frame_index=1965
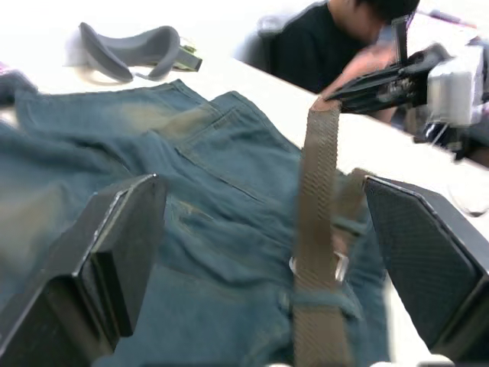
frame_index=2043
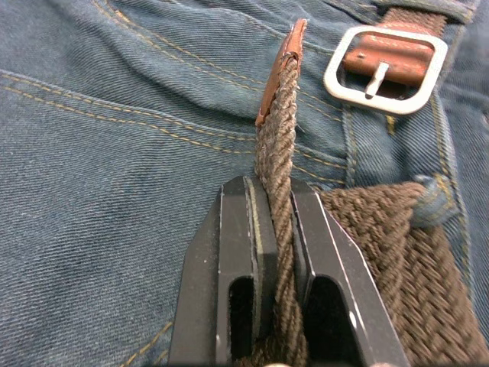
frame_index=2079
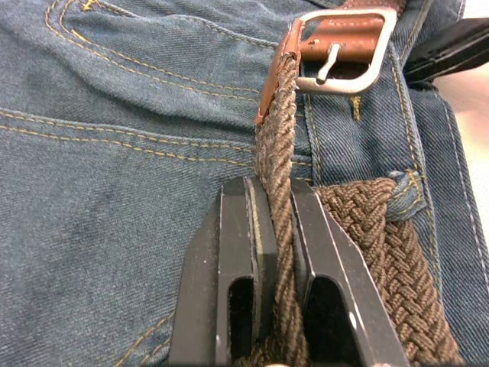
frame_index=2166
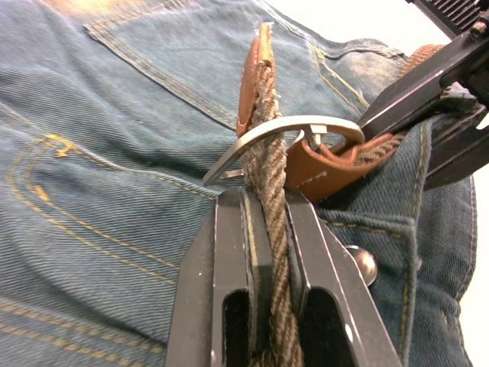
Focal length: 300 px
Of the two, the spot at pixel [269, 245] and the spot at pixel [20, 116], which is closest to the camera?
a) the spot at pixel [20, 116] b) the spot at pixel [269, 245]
b

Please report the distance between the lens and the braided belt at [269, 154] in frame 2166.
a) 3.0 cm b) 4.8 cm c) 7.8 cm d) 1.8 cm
c

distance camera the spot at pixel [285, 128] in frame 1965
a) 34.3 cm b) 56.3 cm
b

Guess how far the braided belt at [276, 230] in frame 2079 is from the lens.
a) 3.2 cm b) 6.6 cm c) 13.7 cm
b

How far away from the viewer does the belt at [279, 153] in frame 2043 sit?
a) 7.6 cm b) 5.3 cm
a

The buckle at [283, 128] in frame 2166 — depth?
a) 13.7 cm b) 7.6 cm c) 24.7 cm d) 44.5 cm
b

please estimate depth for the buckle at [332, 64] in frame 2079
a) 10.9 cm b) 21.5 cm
a

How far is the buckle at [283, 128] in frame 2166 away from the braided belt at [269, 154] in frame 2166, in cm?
0.8 cm

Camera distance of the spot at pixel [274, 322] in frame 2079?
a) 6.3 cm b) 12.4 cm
a

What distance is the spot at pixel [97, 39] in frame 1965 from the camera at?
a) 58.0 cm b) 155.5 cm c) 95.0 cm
a

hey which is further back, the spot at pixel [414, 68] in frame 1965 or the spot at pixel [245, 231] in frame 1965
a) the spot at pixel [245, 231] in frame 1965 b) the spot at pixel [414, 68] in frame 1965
a

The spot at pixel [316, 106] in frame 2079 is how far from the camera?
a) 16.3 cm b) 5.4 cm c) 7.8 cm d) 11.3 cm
d

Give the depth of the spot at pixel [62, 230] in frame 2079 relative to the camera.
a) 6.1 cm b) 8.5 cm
b

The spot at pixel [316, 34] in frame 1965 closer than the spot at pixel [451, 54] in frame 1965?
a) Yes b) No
b

